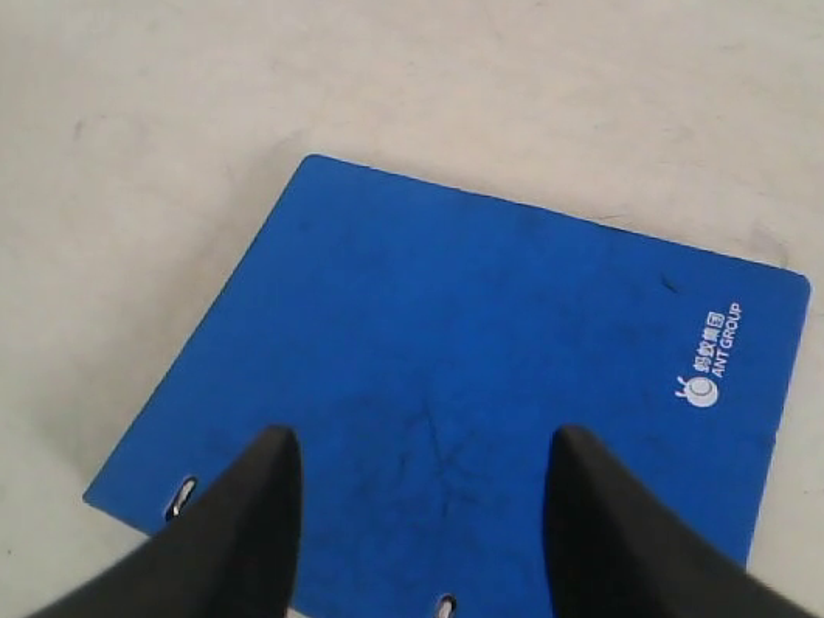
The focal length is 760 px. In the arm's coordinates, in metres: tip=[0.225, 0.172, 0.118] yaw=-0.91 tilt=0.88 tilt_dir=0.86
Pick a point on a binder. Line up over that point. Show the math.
Binder: at (419, 323)
Spot straight below the gripper: (505, 575)
Gap right in the picture ≈ -0.027 m
Gap up in the picture ≈ 0.081 m
Picture right, in the arm's axes = (cos(yaw), sin(yaw)) = (cos(-0.91), sin(-0.91)) = (0.614, -0.790)
Picture up, in the arm's axes = (-sin(yaw), cos(yaw)) = (0.790, 0.614)
Move = gap right · picture right + gap up · picture up = -0.027 · (0.614, -0.790) + 0.081 · (0.790, 0.614) = (0.047, 0.071) m
Target = tip + move = (0.225, 0.172) + (0.047, 0.071) = (0.272, 0.243) m
Distance to move = √(0.047² + 0.071²) = 0.085 m
Lined up to begin with (within 0.02 m)? 0.085 ≥ 0.02, so no
